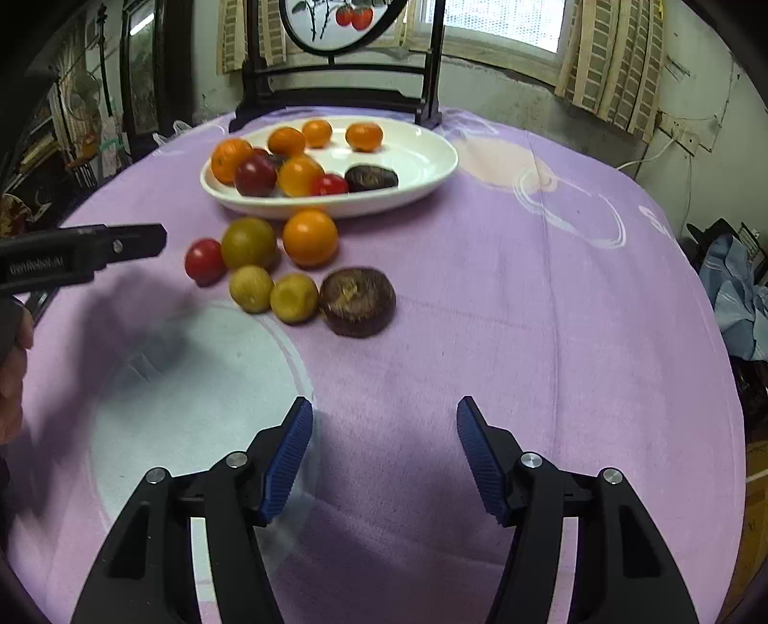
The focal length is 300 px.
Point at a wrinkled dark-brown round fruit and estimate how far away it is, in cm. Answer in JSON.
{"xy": [358, 300], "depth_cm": 14.7}
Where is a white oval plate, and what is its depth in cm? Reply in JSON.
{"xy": [422, 159], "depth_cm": 28.2}
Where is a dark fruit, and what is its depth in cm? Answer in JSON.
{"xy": [257, 174], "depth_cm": 20.0}
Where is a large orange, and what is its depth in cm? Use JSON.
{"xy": [230, 152], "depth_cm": 21.1}
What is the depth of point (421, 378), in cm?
14.5
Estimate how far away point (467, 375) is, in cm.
14.8
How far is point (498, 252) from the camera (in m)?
0.208
